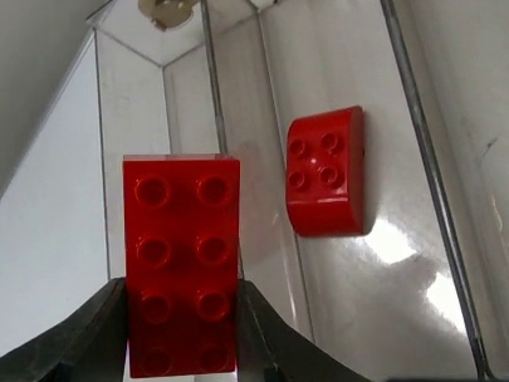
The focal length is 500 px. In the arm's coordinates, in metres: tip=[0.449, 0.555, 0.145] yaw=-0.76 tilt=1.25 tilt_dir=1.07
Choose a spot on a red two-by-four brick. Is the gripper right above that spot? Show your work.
Red two-by-four brick: at (181, 251)
Going straight down, the gripper lands at: (181, 292)
Error right in the image ≈ 0.011 m
Error up in the image ≈ 0.009 m
Image right, in the arm's axes = (cos(yaw), sin(yaw)) = (cos(-0.76), sin(-0.76)) = (0.725, -0.689)
Image up, in the arm's axes = (-sin(yaw), cos(yaw)) = (0.689, 0.725)
Move = error right * image right + error up * image up = 0.011 * (0.725, -0.689) + 0.009 * (0.689, 0.725) = (0.014, -0.001) m
Target = tip + move = (0.449, 0.555) + (0.014, -0.001) = (0.463, 0.554) m
Length of the move = sqrt(0.014^2 + (-0.001)^2) = 0.014 m
Lined up (within 0.02 m)? 0.014 < 0.02, so yes
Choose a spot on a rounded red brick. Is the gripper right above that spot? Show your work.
Rounded red brick: at (329, 174)
Going straight down, the gripper lands at: (181, 292)
Error right in the image ≈ 0.015 m
Error up in the image ≈ 0.064 m
Image right, in the arm's axes = (cos(yaw), sin(yaw)) = (cos(-0.76), sin(-0.76)) = (0.725, -0.689)
Image up, in the arm's axes = (-sin(yaw), cos(yaw)) = (0.689, 0.725)
Move = error right * image right + error up * image up = 0.015 * (0.725, -0.689) + 0.064 * (0.689, 0.725) = (0.055, 0.036) m
Target = tip + move = (0.449, 0.555) + (0.055, 0.036) = (0.504, 0.591) m
Length of the move = sqrt(0.055^2 + 0.036^2) = 0.066 m
Lined up (within 0.02 m)? 0.066 >= 0.02, so no
